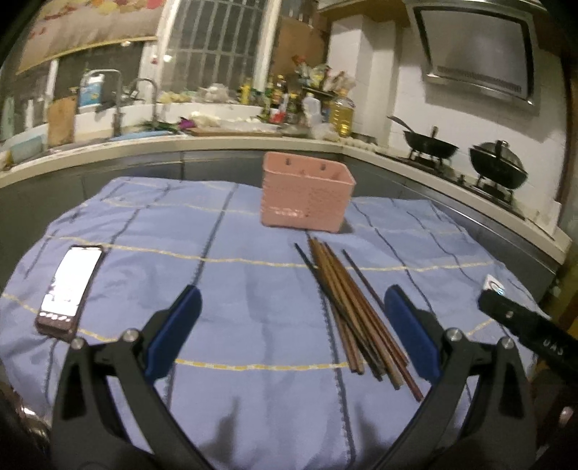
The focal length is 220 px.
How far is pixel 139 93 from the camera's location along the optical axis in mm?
856

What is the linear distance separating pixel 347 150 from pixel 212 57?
43.93 inches

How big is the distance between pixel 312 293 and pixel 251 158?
26.21 inches

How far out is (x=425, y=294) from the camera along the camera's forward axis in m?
0.297

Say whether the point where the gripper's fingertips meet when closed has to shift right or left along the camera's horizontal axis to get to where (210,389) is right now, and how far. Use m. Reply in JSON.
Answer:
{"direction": "left", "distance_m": 0.072}

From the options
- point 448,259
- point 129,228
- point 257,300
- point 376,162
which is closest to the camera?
point 257,300

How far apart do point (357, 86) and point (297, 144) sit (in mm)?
772

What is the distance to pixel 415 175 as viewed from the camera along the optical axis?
764mm

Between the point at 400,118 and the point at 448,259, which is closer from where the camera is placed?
the point at 448,259

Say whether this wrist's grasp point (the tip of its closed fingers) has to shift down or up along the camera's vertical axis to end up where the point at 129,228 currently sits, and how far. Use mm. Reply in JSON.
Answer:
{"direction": "up", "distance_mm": 35}

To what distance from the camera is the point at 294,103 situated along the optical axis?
3.897 ft

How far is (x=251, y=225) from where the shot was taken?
40.4cm

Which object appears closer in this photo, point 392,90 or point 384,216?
point 384,216

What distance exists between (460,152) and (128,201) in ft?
4.910

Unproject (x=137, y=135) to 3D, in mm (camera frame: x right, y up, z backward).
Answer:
(-656, 395, -716)

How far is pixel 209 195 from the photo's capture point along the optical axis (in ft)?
1.598

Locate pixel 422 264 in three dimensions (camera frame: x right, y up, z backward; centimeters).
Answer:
(24.5, -6.8, -36.8)

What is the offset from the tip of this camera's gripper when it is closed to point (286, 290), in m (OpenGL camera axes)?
(-0.008, -0.043, -0.146)

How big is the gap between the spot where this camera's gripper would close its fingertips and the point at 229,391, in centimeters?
12.4

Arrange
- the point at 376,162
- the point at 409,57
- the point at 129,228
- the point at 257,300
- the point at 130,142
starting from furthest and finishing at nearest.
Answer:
the point at 409,57 → the point at 376,162 → the point at 130,142 → the point at 129,228 → the point at 257,300

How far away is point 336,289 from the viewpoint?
0.942 ft

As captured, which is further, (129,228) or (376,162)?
(376,162)

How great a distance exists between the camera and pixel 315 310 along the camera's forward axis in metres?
0.256

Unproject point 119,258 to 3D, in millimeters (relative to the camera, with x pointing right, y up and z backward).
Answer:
(-250, -43, -248)

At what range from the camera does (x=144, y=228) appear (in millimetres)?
320

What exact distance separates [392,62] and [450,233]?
1246mm

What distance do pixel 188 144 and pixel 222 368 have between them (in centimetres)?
70.2
